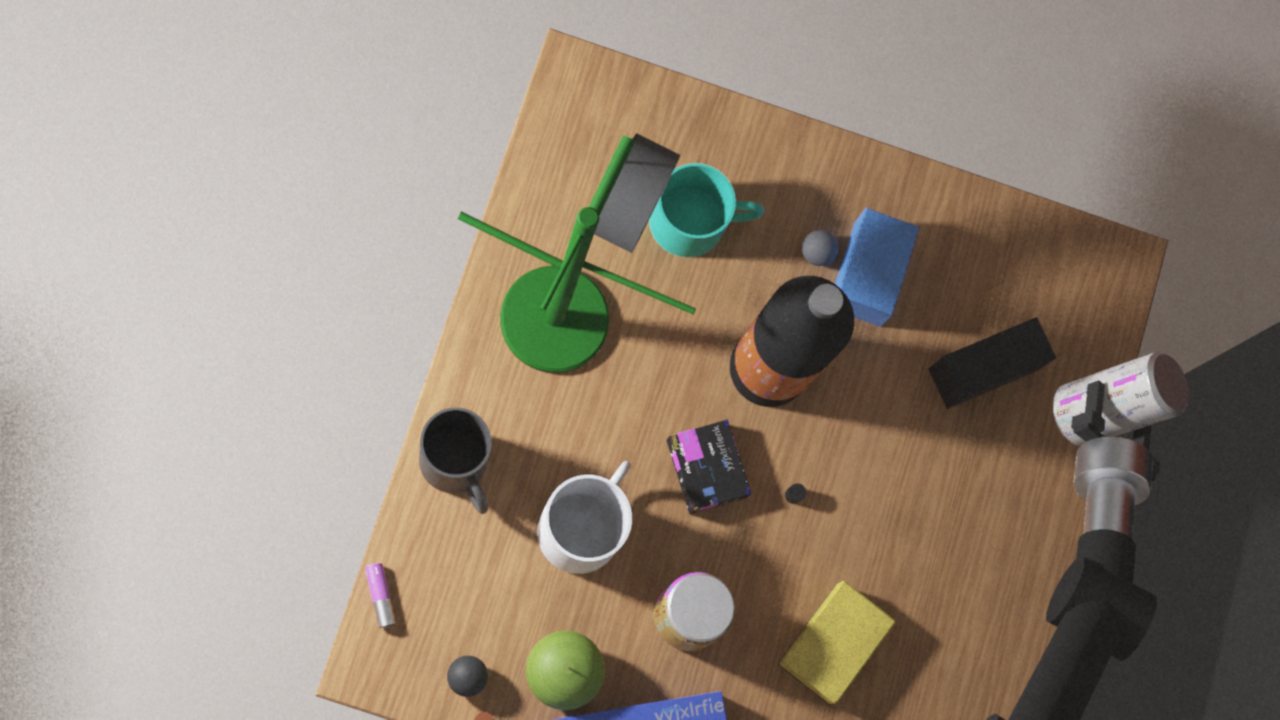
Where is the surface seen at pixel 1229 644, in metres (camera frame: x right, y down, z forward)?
(0.664, 0.321, 2.319)

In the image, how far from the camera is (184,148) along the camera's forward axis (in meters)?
3.179

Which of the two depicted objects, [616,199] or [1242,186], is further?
[1242,186]

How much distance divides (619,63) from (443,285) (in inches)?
37.13

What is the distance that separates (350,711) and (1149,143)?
1.570m

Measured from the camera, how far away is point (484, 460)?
2.086 metres

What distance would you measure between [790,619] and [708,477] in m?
0.175

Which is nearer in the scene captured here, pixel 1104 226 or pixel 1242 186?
pixel 1104 226

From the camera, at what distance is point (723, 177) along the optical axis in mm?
2209

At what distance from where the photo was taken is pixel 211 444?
3.087 meters

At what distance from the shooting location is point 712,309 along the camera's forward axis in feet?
7.410

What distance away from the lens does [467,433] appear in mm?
2193

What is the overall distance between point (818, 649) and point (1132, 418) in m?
0.408

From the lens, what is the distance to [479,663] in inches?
83.19

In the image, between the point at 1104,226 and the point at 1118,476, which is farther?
the point at 1104,226

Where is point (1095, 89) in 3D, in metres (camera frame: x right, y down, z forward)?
(0.748, -0.444, 3.379)

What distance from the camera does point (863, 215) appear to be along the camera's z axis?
7.356 ft
